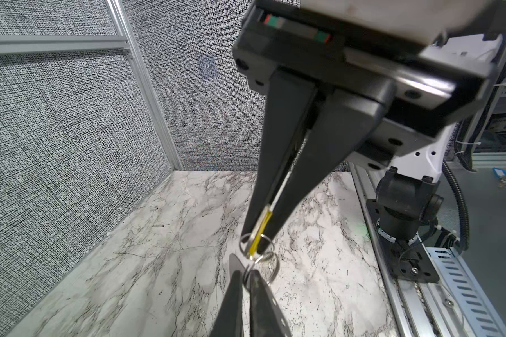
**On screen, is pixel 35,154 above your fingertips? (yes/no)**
Yes.

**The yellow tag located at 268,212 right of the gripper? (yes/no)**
Yes.

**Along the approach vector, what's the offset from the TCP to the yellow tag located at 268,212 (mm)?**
12

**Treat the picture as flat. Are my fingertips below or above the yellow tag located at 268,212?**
Below.

